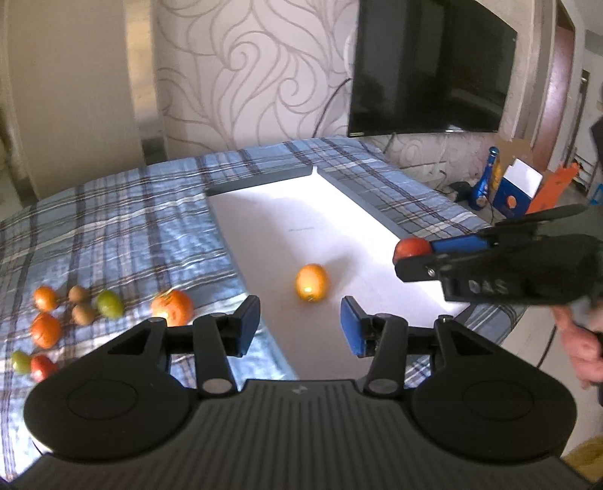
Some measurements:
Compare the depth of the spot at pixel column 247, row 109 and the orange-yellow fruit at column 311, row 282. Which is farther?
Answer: the spot at pixel column 247, row 109
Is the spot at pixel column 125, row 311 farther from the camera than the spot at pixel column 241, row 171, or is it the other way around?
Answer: the spot at pixel column 241, row 171
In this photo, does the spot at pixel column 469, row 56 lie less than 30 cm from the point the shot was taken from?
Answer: no
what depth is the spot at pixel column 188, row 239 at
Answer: 33.8 cm
